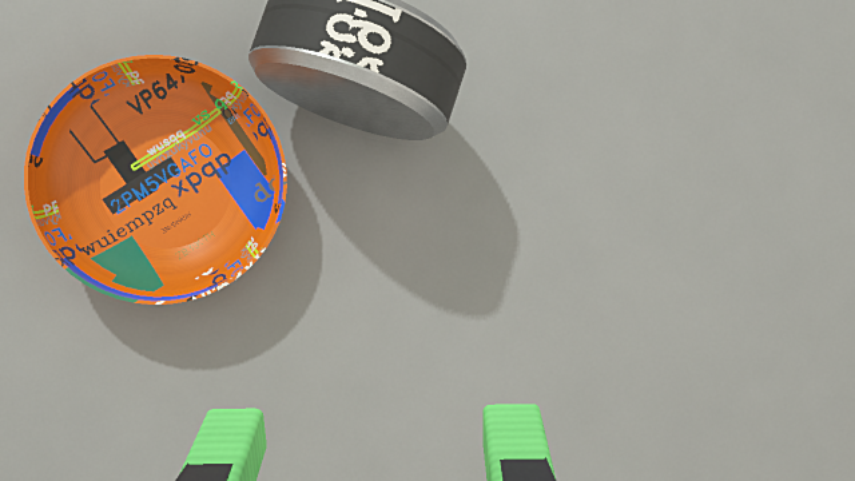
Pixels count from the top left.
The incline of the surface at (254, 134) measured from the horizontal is 47°.
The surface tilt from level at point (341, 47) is 13°.
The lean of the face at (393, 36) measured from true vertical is 79°.
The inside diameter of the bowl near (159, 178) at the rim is 3.9 in.
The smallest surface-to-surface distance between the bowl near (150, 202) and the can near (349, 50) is 0.3 in.
